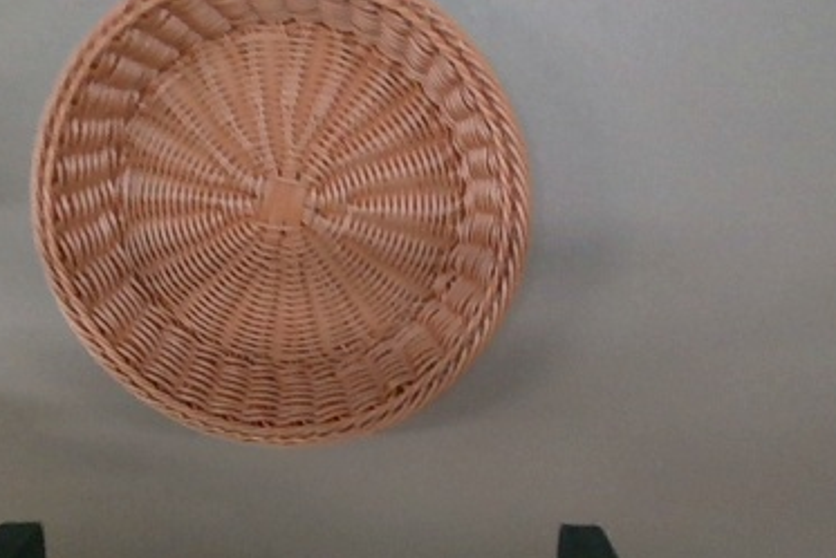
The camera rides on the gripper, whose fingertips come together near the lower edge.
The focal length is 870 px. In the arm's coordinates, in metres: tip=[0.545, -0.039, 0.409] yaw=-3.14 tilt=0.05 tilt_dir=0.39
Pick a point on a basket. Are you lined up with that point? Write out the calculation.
Basket: at (281, 157)
Spot straight below the gripper: (379, 228)
Error right in the picture ≈ -0.061 m
Error up in the picture ≈ 0.044 m
Picture right, in the arm's axes = (cos(yaw), sin(yaw)) = (cos(-3.14), sin(-3.14)) = (-1.000, -0.002)
Picture up, in the arm's axes = (-sin(yaw), cos(yaw)) = (0.002, -1.000)
Move = error right × picture right + error up × picture up = -0.061 × (-1.000, -0.002) + 0.044 × (0.002, -1.000) = (0.061, -0.044) m
Goal = tip + move = (0.545, -0.039) + (0.061, -0.044) = (0.606, -0.083) m
Length of the move = √(0.061² + (-0.044)²) = 0.075 m
Lined up (within 0.02 m)? 0.075 ≥ 0.02, so no
